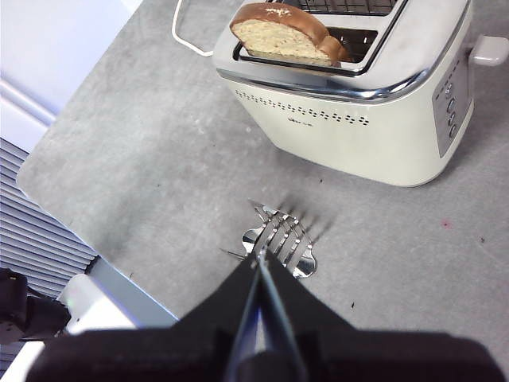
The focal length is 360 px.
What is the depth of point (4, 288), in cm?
48.7
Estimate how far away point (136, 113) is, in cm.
76.2
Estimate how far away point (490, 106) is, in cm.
42.2
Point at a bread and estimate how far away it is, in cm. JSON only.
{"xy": [278, 31], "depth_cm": 31.6}
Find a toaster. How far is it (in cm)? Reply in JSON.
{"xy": [384, 115], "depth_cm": 30.1}
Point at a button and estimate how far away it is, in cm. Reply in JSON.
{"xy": [449, 89], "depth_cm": 31.4}
